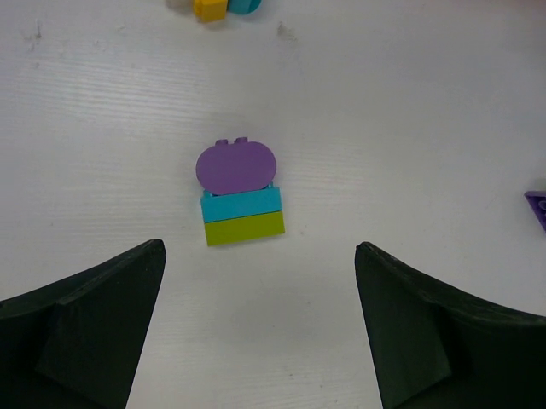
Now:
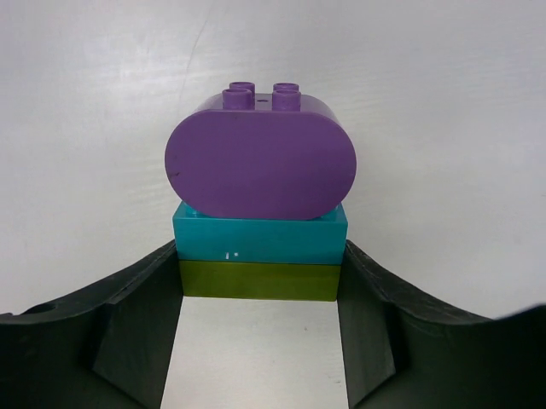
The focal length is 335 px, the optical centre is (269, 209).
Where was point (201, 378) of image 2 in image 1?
[179, 363]
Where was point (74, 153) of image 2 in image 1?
[118, 156]
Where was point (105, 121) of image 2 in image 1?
[150, 137]
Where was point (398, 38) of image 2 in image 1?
[366, 125]
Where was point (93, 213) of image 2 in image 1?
[120, 207]
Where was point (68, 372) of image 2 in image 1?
on the gripper
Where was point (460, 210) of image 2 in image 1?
[392, 248]
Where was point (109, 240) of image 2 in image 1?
[128, 232]
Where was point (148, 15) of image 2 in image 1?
[203, 70]
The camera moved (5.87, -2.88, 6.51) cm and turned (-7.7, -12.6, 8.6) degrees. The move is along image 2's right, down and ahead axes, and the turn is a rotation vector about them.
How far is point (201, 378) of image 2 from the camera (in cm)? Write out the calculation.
In image 1: (179, 363)
Lens distortion: small
Corrected for the turn = (179, 363) rotated by (7.7, 12.6, -8.6) degrees = (276, 314)
Parallax in x = 276 - 201 = 75 px
Pixels from centre = 276 - 269 = 7 px
Depth = (focal length * move right - pixels from centre * move ahead) / parallax = (335 * 5.87 - 7 * 6.51) / 75 = (1966.45 - 45.57) / 75 = 1920.88 / 75 = 25.6 cm
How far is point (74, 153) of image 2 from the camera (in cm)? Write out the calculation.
In image 1: (118, 156)
Lens distortion: small
Corrected for the turn = (118, 156) rotated by (7.7, 12.6, -8.6) degrees = (188, 131)
Parallax in x = 188 - 74 = 114 px
Pixels from centre = 188 - 269 = -81 px
Depth = (focal length * move right - pixels from centre * move ahead) / parallax = (335 * 5.87 - (-81) * 6.51) / 114 = (1966.45 - (-527.31)) / 114 = 2493.76 / 114 = 21.9 cm
